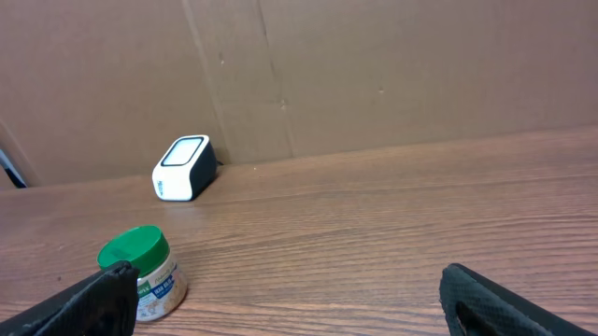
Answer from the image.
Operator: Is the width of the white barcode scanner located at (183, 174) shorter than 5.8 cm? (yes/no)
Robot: no
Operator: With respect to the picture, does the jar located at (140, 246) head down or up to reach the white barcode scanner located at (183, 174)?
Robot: up
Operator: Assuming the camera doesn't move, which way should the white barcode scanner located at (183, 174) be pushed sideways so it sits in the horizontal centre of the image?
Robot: right
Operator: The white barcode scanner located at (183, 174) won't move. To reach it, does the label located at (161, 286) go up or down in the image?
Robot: up
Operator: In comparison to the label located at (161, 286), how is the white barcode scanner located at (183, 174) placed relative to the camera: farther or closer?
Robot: farther
